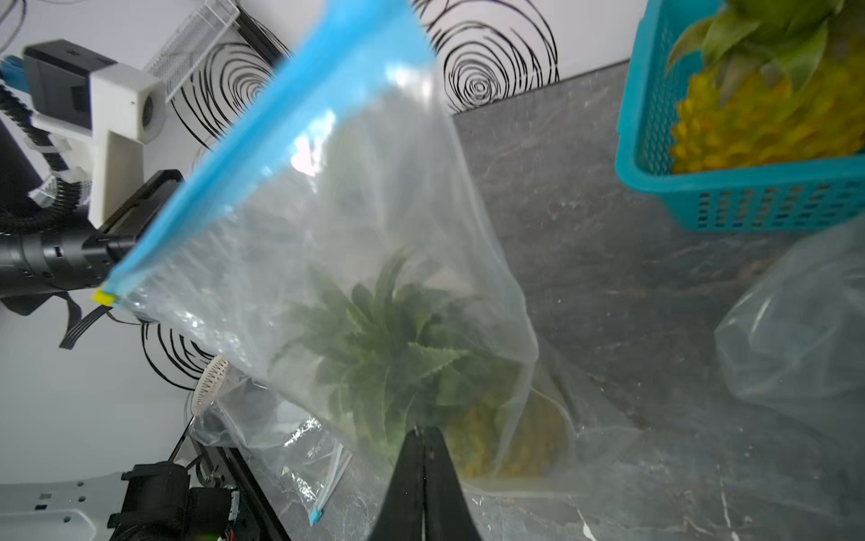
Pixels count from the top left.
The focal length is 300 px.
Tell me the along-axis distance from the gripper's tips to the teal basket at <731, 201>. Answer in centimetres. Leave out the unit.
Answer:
15.6
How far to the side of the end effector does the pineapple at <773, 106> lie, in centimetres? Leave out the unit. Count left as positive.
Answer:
-20.6
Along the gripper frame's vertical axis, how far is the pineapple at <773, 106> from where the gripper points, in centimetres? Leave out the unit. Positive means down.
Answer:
-8.9
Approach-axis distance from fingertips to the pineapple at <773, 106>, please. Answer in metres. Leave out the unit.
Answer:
0.139
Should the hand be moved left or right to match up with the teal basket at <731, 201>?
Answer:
right
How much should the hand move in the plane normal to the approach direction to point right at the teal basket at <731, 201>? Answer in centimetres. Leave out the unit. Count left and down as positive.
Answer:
-22.2, -3.1
